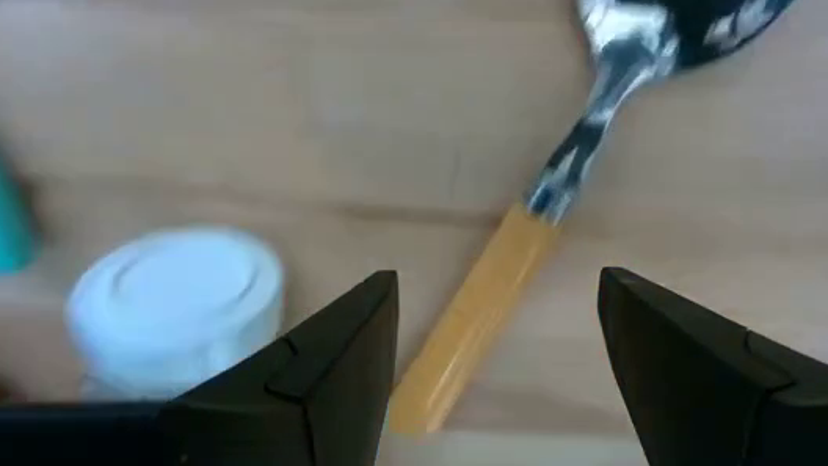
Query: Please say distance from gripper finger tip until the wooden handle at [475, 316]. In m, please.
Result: about 0.04 meters
